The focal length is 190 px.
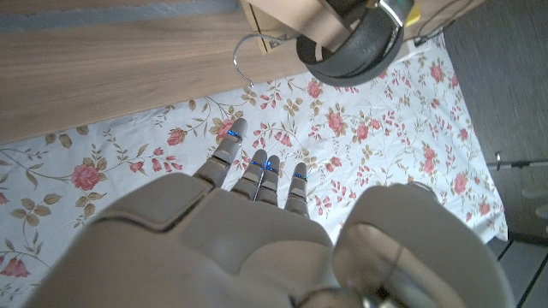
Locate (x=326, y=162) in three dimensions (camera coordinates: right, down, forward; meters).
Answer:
(0.154, 0.007, 0.593)

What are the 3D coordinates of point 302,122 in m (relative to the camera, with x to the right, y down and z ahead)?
(0.077, -0.106, 0.575)

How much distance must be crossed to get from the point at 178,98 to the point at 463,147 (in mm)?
1123

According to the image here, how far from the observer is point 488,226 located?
0.843m

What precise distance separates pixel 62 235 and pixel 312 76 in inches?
27.22

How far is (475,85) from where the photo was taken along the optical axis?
1.580m

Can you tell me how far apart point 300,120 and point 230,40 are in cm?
31.3

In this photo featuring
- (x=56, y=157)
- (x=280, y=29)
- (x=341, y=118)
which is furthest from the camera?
(x=341, y=118)

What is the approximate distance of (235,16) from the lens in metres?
0.255

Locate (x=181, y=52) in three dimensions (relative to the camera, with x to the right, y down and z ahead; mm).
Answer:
(-142, -148, 283)

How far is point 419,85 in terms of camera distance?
78.8 cm

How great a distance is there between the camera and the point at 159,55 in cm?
27.0

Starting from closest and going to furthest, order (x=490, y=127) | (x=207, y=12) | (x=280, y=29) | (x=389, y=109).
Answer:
(x=280, y=29) → (x=207, y=12) → (x=389, y=109) → (x=490, y=127)

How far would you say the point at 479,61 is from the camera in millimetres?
1523

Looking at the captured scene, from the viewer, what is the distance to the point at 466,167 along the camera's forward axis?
0.831 metres

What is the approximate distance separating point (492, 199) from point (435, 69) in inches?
24.10

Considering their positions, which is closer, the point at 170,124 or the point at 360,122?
the point at 170,124

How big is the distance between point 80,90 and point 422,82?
105.4cm

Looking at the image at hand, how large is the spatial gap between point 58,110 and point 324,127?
57.7 cm

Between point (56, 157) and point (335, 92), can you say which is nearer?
point (56, 157)

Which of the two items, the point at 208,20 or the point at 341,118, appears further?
the point at 341,118

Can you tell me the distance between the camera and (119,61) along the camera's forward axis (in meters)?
0.252

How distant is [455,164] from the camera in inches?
31.72
